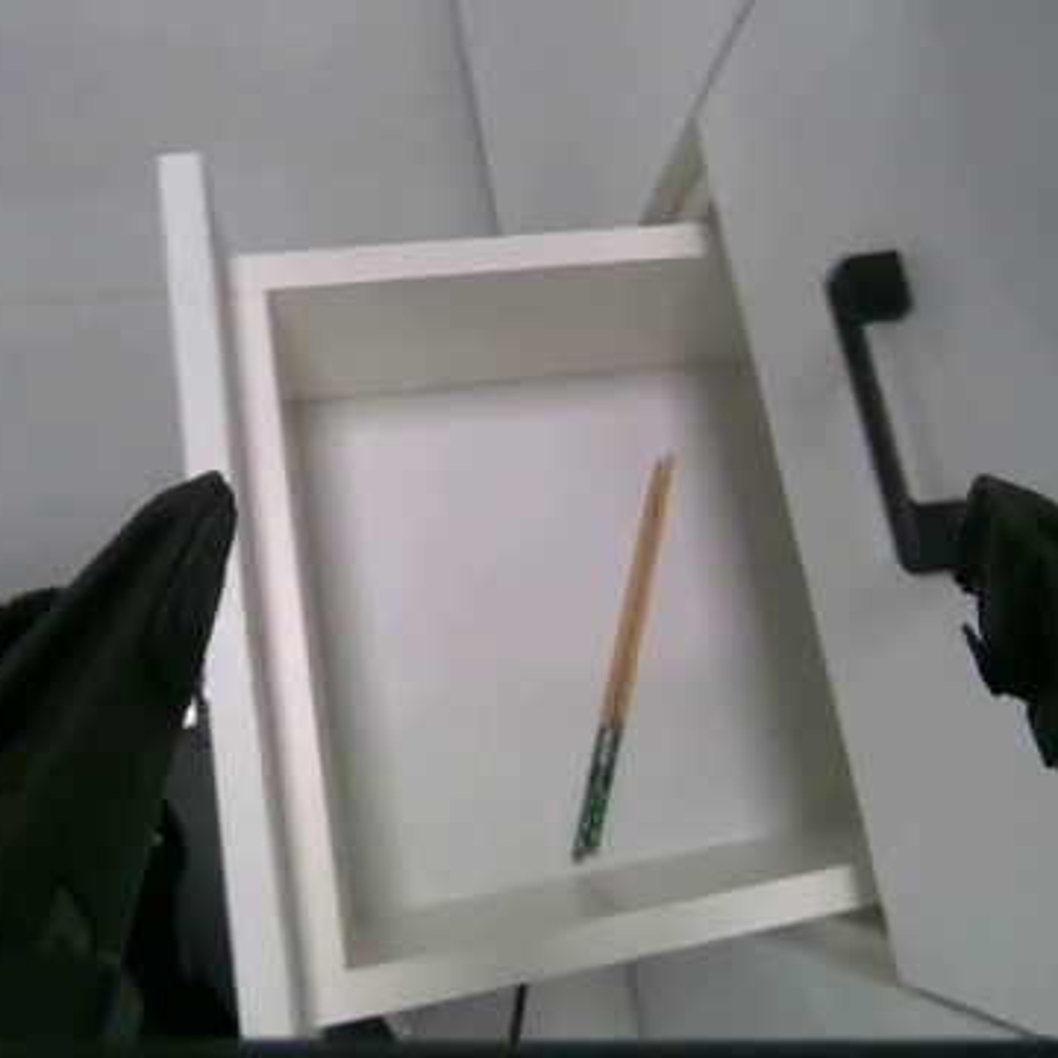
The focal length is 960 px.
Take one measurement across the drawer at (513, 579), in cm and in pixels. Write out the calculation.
Actual size ≈ 32.7 cm
Endpoints: (474, 242), (560, 972)
Size in pixels = sqrt((560 - 474)^2 + (972 - 242)^2) = 735 px
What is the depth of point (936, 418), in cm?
29.4
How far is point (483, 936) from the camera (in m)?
0.41
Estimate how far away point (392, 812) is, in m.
0.52
